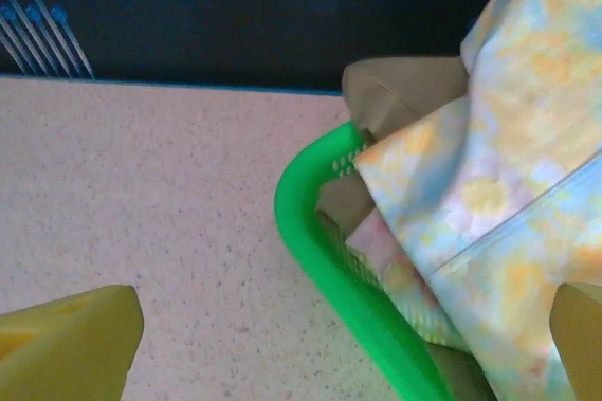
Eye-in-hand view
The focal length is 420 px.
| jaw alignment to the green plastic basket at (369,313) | 1.5 centimeters right, 10.9 centimeters down |
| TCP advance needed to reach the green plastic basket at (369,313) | 9.7 centimeters |
